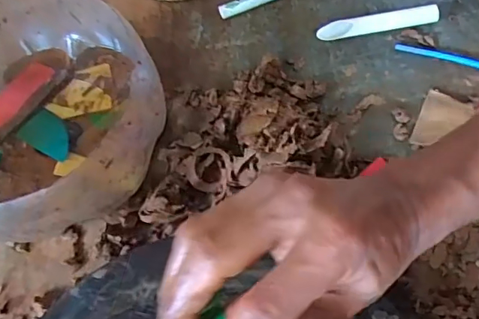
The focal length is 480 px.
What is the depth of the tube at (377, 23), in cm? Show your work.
Opposite edges: (316, 34), (439, 12)
Real span ≈ 15.7 cm
Span in the image = √((439 - 316)² + (34 - 12)²) = 125 px
Distance from the camera = focal length × real span / span in the image = 480 × 15.7 / 125 = 60.3 cm
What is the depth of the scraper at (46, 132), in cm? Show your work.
Opposite edges: (23, 124), (69, 155)
Real span ≈ 6.0 cm
Span in the image = √((69 - 23)² + (155 - 124)²) = 55 px
Distance from the camera = focal length × real span / span in the image = 480 × 6.0 / 55 = 52.4 cm
